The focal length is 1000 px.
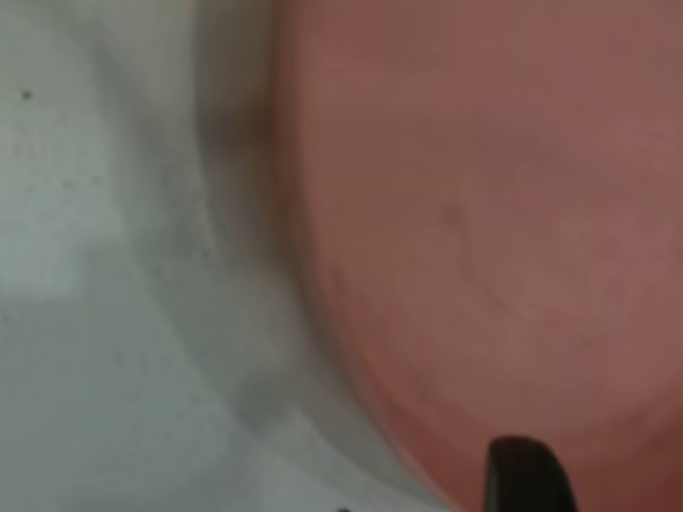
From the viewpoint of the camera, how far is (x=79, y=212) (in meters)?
0.172

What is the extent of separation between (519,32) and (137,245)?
9.9 cm

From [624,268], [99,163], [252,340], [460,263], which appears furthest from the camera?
[624,268]

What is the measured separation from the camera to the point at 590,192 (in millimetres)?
241

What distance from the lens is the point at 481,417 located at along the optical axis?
231mm

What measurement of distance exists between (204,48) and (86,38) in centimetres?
2.2

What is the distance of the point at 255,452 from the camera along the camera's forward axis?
0.197m

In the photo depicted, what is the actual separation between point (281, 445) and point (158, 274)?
45 millimetres

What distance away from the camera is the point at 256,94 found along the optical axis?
0.619ft

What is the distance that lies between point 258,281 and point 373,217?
0.029m

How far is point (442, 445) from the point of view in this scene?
220 millimetres

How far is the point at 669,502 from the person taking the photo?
24.8 cm

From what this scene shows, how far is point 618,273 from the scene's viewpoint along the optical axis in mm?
250

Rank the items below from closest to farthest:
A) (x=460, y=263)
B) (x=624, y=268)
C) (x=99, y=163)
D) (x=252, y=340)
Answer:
1. (x=99, y=163)
2. (x=252, y=340)
3. (x=460, y=263)
4. (x=624, y=268)

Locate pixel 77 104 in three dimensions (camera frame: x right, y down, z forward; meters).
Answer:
(-0.044, -0.026, 0.170)

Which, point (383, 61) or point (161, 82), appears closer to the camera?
point (161, 82)

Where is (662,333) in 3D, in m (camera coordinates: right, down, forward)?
(0.084, 0.020, 0.264)

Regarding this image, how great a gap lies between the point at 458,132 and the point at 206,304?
0.068 meters

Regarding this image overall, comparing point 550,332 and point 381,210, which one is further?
point 550,332

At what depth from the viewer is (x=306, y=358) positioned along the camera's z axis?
0.202m

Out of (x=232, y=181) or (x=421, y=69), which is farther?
(x=421, y=69)

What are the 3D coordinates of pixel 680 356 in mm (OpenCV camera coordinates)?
(90, 27, 270)

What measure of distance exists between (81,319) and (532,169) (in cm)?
10.9
